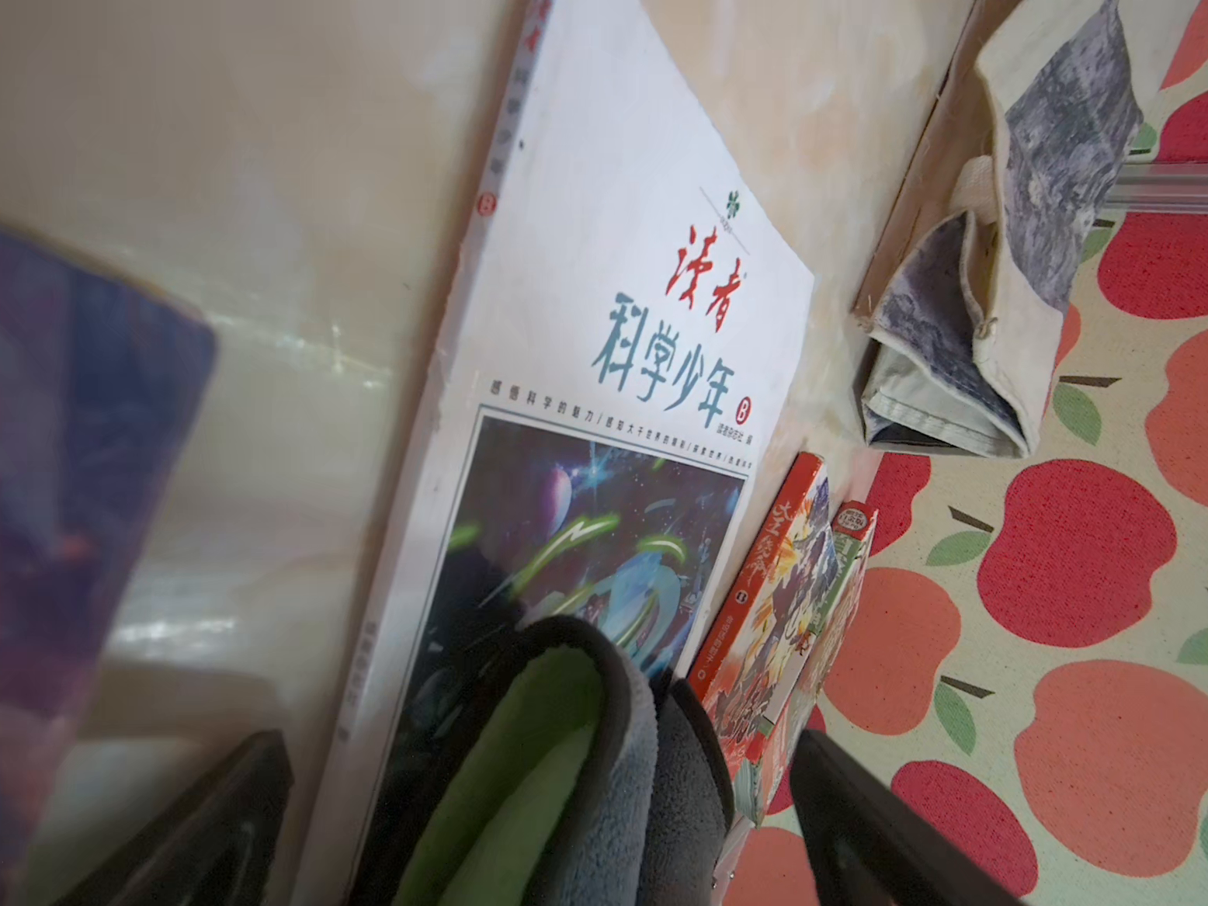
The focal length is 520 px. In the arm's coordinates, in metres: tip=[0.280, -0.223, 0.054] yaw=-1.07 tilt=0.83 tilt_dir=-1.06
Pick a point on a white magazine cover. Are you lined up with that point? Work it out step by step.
White magazine cover: pixel (619, 347)
Spot straight below the gripper: (413, 639)
Error right in the picture ~ 0.073 m
Error up in the picture ~ 0.049 m
Picture right, in the arm's axes = (cos(yaw), sin(yaw)) = (cos(-1.07), sin(-1.07)) = (0.480, -0.877)
Picture up, in the arm's axes = (-sin(yaw), cos(yaw)) = (0.877, 0.480)
Move = error right * picture right + error up * picture up = 0.073 * (0.480, -0.877) + 0.049 * (0.877, 0.480) = (0.078, -0.041) m
Target = tip + move = (0.280, -0.223) + (0.078, -0.041) = (0.358, -0.264) m
Distance to move = sqrt(0.078**2 + (-0.041)**2) = 0.088 m
Lined up (within 0.02 m)? 0.088 >= 0.02, so no
